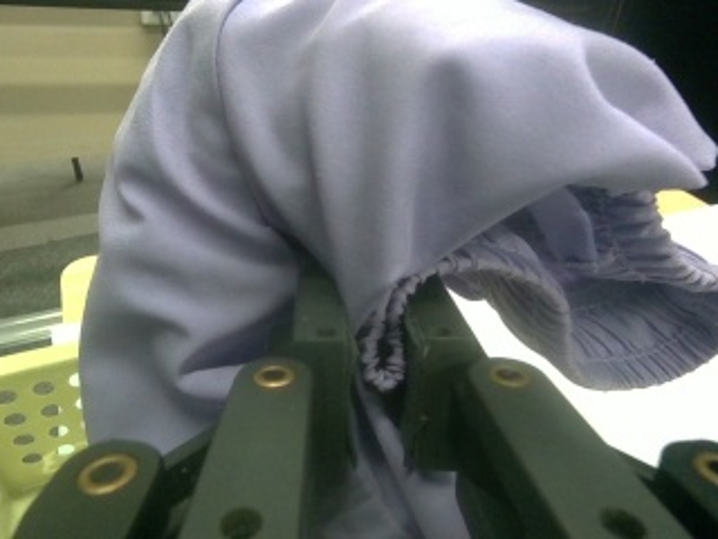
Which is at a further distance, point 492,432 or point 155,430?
point 155,430

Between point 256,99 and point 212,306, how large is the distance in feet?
0.131

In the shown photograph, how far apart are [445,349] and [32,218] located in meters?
1.579

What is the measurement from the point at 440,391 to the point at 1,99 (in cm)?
136.6

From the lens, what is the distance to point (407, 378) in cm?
8.5

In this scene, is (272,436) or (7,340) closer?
(272,436)

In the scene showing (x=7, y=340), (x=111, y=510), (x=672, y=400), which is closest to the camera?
(x=111, y=510)

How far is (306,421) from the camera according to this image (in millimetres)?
62

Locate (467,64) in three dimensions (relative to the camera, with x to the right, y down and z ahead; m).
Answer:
(0.016, -0.030, 0.074)

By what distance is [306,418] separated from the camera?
6.2 centimetres

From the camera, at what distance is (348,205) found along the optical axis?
0.267ft

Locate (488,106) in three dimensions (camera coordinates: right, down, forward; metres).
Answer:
(0.020, -0.025, 0.077)

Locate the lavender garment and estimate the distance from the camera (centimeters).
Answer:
(380, 169), 7.9 centimeters

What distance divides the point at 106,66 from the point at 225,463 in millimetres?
1343

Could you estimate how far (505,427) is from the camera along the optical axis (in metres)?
0.062

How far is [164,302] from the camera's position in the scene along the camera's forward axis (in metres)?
0.093

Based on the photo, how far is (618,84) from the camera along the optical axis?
90mm

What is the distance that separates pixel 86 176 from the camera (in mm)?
1520
